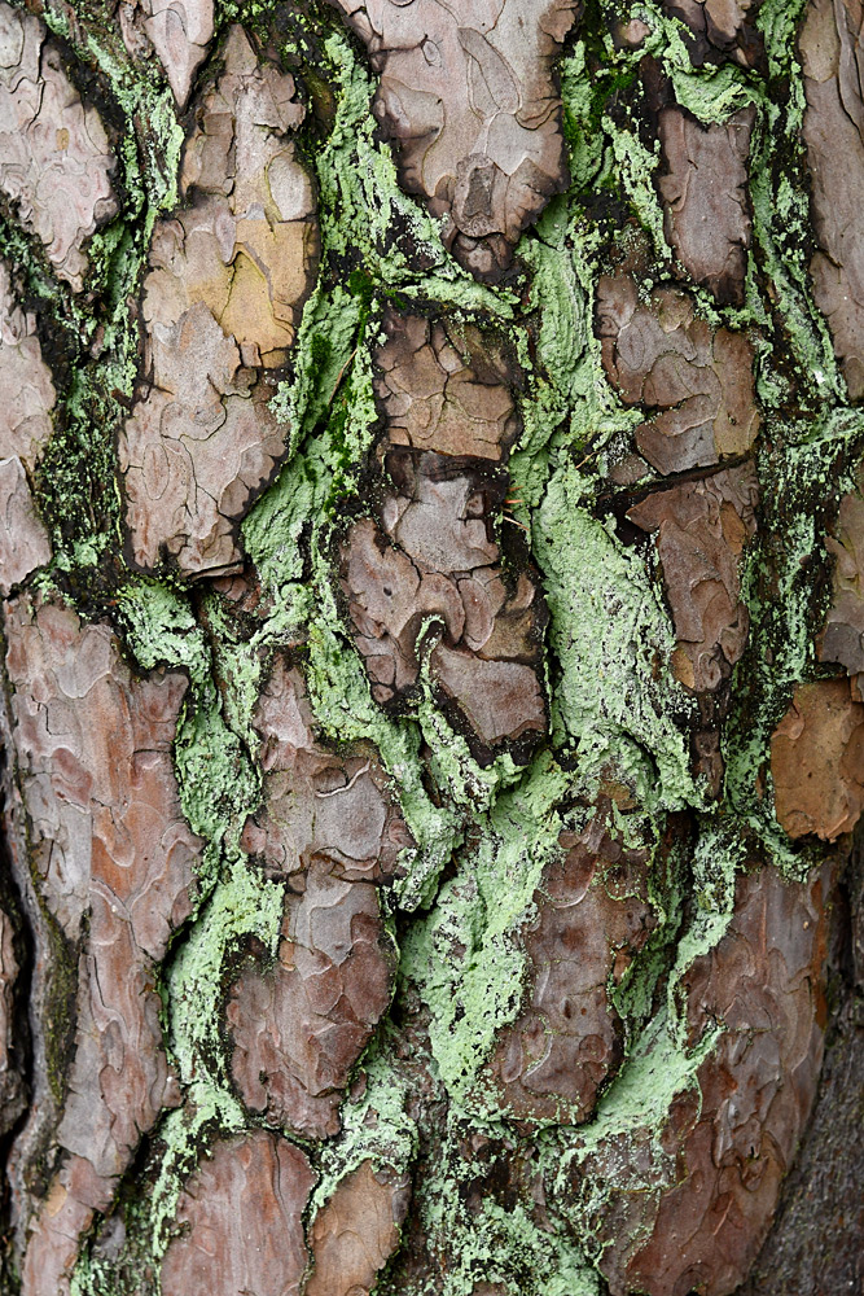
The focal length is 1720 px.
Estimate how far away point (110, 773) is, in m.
0.540
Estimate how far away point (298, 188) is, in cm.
51.1
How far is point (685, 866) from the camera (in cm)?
54.4
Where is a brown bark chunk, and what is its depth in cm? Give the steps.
Location: (220, 319)
Endpoints: (181, 568), (248, 39)
Apparent span = √((248 - 181)² + (568 - 39)²) = 533 px
Actual span ≈ 16.0 cm
Distance from the camera = focal length × actual span / apparent span = 1720 × 16.0 / 533 = 51.6 cm
